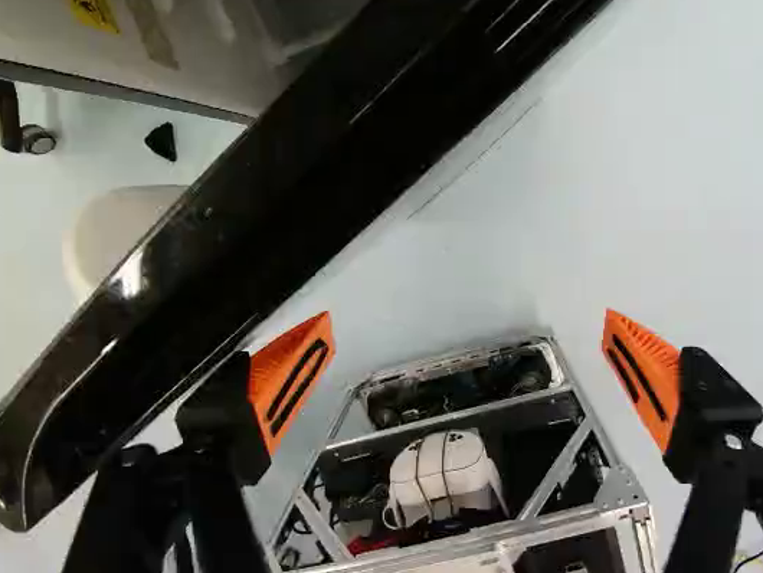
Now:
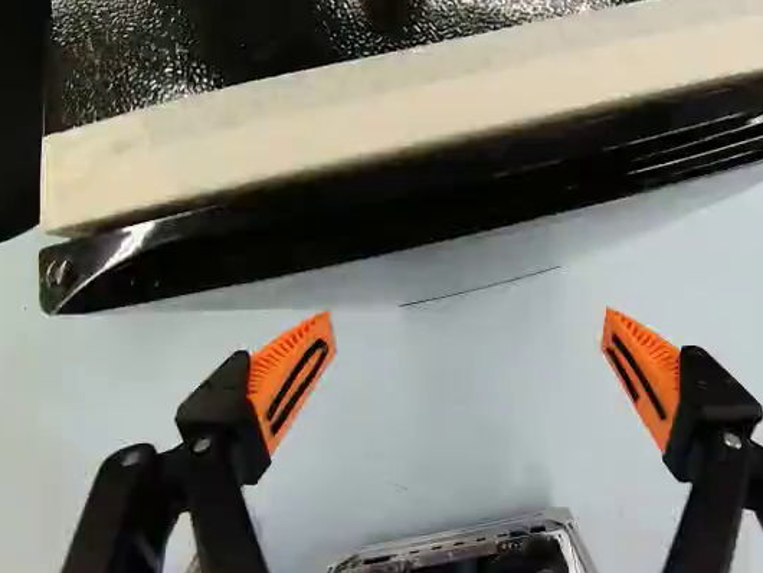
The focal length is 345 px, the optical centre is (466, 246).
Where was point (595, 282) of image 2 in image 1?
[581, 110]
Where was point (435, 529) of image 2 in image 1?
[436, 350]
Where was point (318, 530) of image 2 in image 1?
[336, 363]
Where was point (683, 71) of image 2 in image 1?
out of view
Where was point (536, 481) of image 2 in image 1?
[522, 307]
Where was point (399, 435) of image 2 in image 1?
[391, 282]
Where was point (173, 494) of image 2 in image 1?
on the gripper
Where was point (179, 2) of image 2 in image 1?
out of view
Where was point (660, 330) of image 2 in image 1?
[649, 156]
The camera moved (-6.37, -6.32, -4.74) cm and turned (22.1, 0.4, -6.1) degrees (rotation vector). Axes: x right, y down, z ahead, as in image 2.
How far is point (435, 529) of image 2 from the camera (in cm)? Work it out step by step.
In image 1: (436, 350)
Lens distortion: small
Corrected for the turn = (436, 350) rotated by (-22.1, -0.4, 6.1) degrees = (405, 519)
Shift in x = 405 − 435 = -30 px
Pixels from centre = 405 − 466 = -61 px
Depth = (focal length × move right − pixels from centre × move ahead) / shift = (345 × (-6.37) − (-61) × (-4.74)) / (-30) = (-2197.65 − 289.14) / (-30) = -2486.79 / (-30) = 82.9 cm
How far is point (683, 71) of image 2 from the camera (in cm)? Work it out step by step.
In image 1: out of view, so can't triangulate
Depth ≈ 16.6 cm
